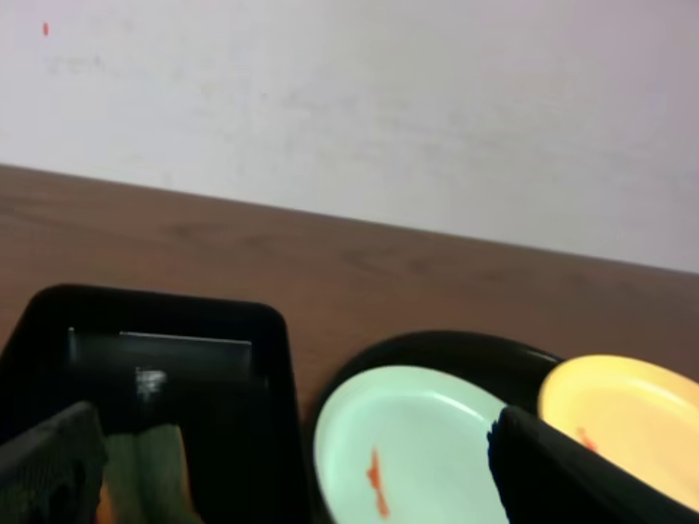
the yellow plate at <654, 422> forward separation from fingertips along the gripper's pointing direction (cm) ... 23.3
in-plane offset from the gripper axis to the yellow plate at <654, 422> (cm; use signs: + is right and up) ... 30.8, -23.0
